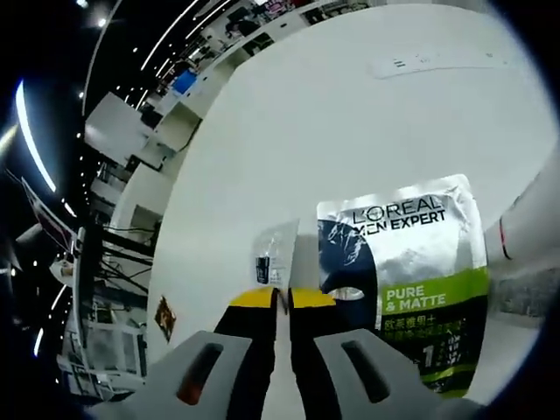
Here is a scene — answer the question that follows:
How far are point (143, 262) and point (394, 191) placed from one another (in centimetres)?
161.0

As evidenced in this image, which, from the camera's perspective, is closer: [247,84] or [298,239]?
[298,239]

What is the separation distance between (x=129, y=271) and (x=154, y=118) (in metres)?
2.686

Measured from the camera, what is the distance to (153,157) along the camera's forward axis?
3322 millimetres

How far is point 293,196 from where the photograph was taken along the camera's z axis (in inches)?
6.57

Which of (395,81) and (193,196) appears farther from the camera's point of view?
(193,196)

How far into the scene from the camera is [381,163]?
129 millimetres

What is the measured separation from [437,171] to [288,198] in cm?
13.1

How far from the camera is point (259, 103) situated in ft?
0.963

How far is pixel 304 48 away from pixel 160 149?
407.8 cm

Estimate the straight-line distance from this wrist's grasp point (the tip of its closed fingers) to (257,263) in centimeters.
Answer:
4.4

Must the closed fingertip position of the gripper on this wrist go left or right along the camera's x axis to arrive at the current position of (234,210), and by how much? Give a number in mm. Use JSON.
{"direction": "left", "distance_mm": 65}

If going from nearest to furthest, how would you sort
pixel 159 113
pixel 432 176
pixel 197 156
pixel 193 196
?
pixel 432 176 → pixel 193 196 → pixel 197 156 → pixel 159 113

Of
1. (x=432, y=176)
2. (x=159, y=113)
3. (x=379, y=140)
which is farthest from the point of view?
(x=159, y=113)

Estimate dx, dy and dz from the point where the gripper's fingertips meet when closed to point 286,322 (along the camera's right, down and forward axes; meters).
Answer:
(-0.008, 0.033, -0.006)

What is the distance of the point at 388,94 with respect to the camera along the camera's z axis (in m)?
0.147

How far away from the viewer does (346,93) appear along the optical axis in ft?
0.597

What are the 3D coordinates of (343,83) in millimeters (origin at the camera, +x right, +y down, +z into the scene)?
(80, -160, 192)

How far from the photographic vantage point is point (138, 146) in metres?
2.997

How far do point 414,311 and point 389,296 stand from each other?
0.067 feet

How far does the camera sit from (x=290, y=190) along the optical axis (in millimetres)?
172

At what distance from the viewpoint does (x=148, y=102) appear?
3.489 meters

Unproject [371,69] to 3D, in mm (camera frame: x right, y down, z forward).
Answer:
(120, -183, 175)

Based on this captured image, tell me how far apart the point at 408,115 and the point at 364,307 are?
0.164 m

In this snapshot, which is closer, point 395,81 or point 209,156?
point 395,81

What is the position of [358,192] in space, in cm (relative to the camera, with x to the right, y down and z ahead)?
(5.8, -1.0, 13.2)

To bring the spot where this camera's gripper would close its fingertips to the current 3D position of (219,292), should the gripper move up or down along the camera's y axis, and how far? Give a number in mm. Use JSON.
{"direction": "down", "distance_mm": 35}
